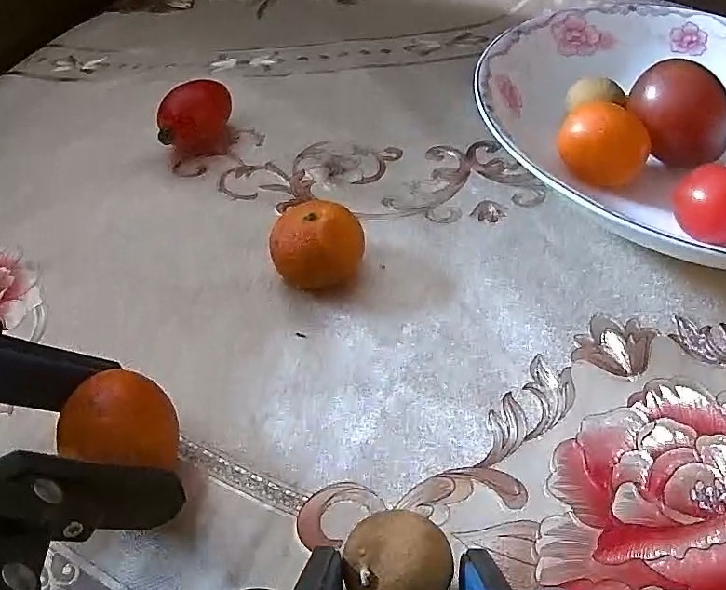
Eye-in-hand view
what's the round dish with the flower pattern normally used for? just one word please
serving
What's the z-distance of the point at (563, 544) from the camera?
0.166 m
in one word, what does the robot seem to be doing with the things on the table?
picking
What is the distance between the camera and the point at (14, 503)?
0.121 m
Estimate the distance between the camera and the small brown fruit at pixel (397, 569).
0.126 m
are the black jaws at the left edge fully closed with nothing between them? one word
no
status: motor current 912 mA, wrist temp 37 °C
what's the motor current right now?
the motor current is 912 mA.
